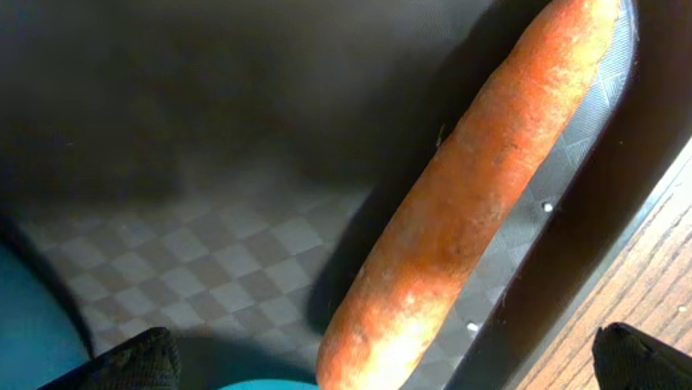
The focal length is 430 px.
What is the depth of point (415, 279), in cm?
10.7
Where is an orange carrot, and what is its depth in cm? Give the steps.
Position in the image: (478, 194)
Edge pixels: (430, 160), (510, 210)
Apparent size = sqrt((510 - 430)^2 + (210 - 160)^2) = 94 px
True size: about 2.2 cm
Depth = focal length * true size / apparent size = 430 * 2.2 / 94 = 10.1 cm
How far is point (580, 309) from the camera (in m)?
0.137
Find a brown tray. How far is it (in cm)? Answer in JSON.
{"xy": [224, 112], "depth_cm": 11.5}
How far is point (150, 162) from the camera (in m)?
0.125
